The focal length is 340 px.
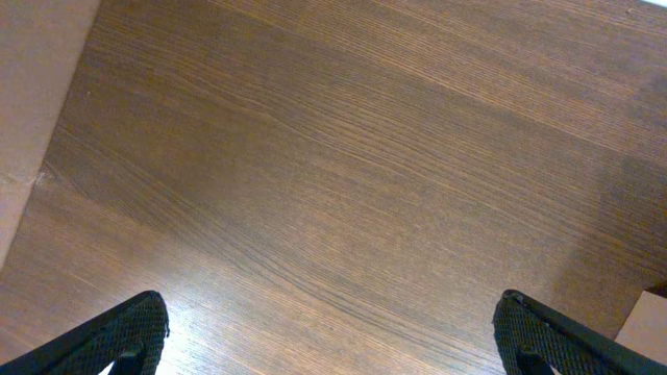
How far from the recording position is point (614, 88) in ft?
1.12

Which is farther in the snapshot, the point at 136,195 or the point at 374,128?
the point at 136,195

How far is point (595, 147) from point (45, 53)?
633mm

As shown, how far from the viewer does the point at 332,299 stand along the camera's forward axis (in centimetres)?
37.5

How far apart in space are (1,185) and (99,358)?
0.51m

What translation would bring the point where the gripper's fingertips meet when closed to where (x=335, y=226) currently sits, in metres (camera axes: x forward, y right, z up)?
(0.281, 0.001, -0.008)

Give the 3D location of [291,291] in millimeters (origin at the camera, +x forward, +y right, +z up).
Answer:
(381, -49, -116)

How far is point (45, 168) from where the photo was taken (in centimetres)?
42.3

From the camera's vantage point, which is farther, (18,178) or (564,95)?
(18,178)

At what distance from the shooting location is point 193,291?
15.59 inches

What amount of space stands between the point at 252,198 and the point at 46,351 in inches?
13.00

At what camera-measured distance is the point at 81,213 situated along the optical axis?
0.42 m

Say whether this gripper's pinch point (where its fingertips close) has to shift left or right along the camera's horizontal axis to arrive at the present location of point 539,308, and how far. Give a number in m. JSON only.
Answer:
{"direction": "right", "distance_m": 0.049}

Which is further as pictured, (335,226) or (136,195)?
(136,195)

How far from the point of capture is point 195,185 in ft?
1.30

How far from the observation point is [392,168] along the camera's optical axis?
369 mm

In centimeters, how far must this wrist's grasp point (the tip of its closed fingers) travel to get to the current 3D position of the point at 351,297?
29.1

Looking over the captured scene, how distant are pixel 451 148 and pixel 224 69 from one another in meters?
0.27

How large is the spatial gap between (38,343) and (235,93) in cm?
40.1

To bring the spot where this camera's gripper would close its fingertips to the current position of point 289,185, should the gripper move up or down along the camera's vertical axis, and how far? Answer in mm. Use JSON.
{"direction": "up", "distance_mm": 37}

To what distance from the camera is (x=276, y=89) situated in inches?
15.23

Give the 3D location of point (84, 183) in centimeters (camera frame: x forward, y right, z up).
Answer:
(41.6, -31.0, 0.6)

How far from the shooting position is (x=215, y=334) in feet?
1.29

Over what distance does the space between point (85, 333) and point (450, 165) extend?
34.6 cm

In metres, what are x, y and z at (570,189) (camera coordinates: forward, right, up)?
(0.346, 0.243, 0.000)
